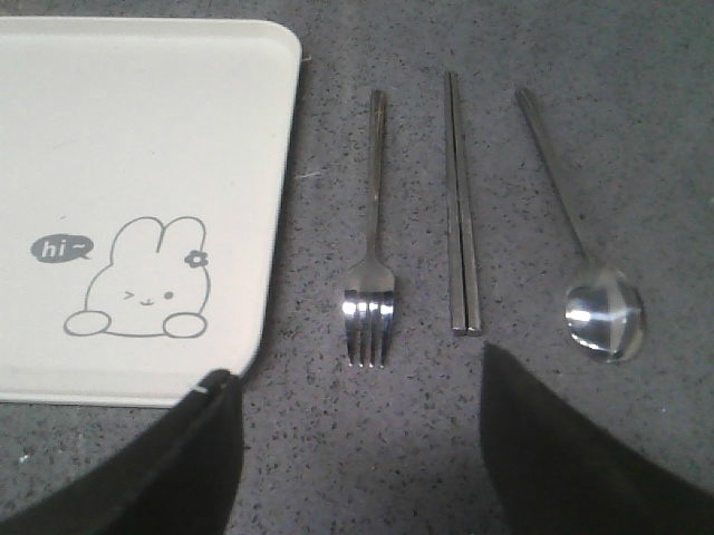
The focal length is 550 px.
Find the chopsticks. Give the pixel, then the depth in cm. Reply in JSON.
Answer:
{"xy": [461, 212], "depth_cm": 29.5}

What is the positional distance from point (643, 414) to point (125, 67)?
14.10 inches

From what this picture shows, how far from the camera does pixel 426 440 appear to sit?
233 mm

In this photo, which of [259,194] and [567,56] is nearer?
[259,194]

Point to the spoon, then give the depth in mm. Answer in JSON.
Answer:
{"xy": [587, 252], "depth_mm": 281}

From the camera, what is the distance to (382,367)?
0.250 meters

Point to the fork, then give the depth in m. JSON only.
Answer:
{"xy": [370, 252], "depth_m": 0.279}

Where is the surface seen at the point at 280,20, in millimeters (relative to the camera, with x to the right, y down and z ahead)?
(-52, -167, 395)

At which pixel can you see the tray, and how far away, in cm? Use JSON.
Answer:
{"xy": [134, 134], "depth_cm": 33.2}

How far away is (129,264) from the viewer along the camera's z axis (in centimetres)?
28.1

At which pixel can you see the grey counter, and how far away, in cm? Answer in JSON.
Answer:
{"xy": [389, 446], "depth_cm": 23.1}

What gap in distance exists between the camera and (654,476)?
72mm

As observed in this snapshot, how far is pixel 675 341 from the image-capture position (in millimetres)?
255

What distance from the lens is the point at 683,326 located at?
26.0 centimetres

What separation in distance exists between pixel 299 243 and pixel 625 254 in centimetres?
16.7

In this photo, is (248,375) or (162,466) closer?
(162,466)

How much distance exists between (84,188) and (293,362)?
161 millimetres

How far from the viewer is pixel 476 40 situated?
1.242 ft

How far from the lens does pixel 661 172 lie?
12.26 inches

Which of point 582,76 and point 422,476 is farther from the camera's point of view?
point 582,76

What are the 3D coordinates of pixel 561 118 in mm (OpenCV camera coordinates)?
(126, -83, 336)

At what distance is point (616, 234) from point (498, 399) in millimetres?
217
